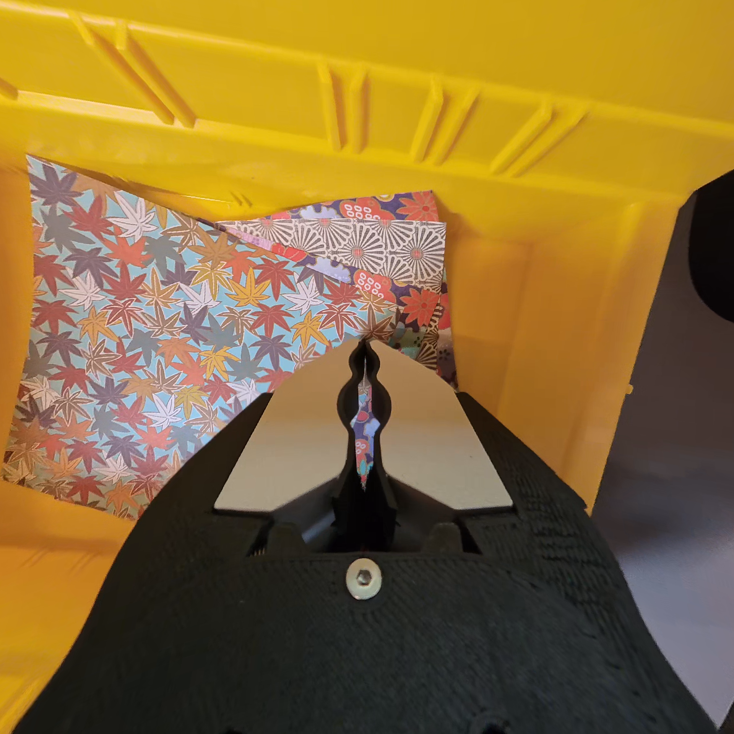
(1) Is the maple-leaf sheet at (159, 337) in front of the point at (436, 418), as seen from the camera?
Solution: no
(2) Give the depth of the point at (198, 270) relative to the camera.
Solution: 13.4 cm, roughly.
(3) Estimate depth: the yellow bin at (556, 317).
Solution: Somewhere near 12.2 cm.
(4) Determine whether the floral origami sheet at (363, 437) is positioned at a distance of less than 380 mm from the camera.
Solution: yes
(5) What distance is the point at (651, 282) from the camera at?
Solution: Close to 9.7 cm.
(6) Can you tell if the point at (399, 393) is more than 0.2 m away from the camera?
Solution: no
